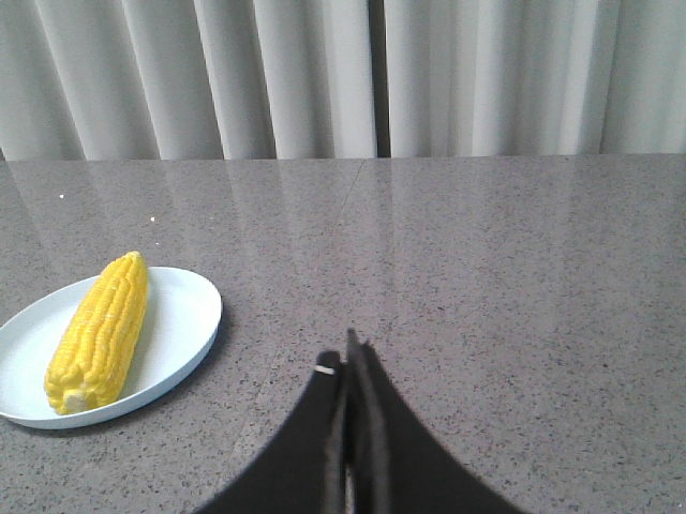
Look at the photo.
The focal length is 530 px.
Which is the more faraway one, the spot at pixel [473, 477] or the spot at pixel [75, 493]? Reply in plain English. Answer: Measured from the camera, the farther of the spot at pixel [473, 477] and the spot at pixel [75, 493] is the spot at pixel [75, 493].
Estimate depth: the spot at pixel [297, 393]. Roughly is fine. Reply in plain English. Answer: Looking through the camera, the spot at pixel [297, 393] is about 15 inches away.
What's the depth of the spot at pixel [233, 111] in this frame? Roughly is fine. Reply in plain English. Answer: Looking through the camera, the spot at pixel [233, 111] is about 31 inches away.
